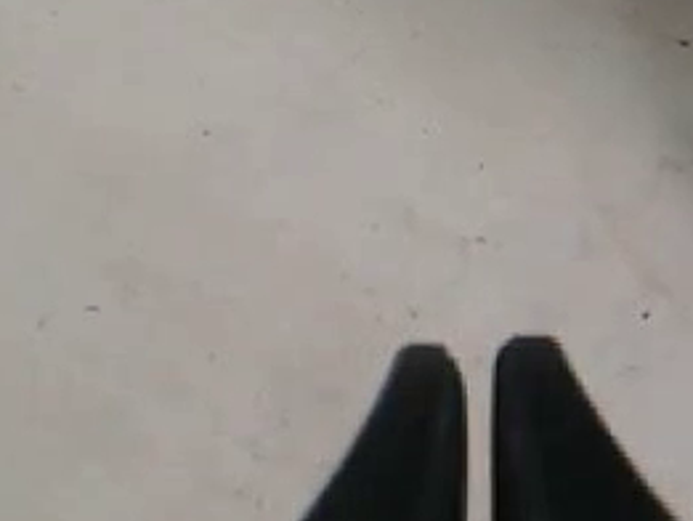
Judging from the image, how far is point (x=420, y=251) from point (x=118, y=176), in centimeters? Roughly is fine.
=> 7 cm
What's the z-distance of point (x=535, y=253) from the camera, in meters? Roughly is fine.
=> 0.29 m
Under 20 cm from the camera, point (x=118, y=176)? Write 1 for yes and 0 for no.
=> 0
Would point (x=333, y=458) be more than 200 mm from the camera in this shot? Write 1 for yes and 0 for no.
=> 1
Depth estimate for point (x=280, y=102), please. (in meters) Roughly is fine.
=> 0.30 m
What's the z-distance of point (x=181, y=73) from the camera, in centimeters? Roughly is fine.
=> 31 cm
